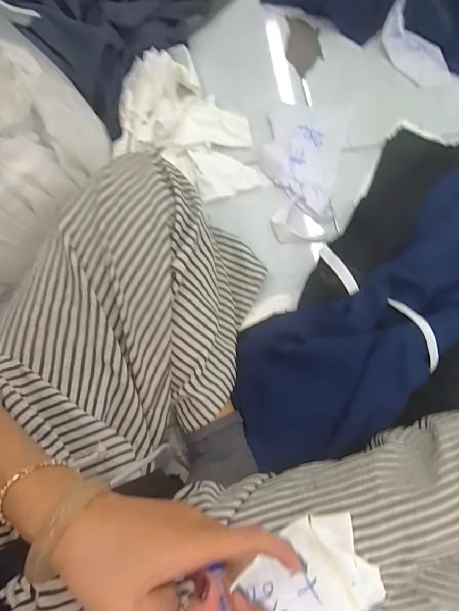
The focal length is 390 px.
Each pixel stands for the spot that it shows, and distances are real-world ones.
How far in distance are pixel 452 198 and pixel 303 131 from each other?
0.265m

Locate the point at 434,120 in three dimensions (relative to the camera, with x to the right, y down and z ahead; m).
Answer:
(0.345, -0.302, 0.644)

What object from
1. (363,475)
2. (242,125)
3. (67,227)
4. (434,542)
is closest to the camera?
(434,542)

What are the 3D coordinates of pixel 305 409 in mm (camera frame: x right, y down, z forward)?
(97, 133, 460)

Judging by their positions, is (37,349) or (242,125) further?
(242,125)

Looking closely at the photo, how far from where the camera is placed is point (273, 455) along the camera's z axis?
46.2 cm

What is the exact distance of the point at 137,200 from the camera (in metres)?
0.476

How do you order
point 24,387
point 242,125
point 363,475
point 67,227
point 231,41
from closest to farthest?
point 363,475
point 24,387
point 67,227
point 242,125
point 231,41

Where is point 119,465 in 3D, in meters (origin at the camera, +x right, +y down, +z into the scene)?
(-0.111, 0.168, 0.397)

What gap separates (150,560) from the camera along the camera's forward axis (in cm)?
21.9

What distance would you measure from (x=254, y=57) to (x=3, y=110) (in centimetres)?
44.6

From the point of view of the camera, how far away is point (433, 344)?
18.23 inches

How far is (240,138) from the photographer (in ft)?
2.225

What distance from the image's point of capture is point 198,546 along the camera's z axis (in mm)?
224

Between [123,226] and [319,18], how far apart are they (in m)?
0.588

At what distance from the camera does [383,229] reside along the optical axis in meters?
0.553

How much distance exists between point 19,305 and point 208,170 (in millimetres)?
366

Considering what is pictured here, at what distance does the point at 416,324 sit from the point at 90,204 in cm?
41.1

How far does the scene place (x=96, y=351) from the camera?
0.436m

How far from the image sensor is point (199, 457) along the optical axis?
18.37 inches

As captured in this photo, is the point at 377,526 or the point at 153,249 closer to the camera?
the point at 377,526

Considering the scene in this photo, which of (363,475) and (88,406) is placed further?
(88,406)

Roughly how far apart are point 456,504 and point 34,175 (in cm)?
58.9
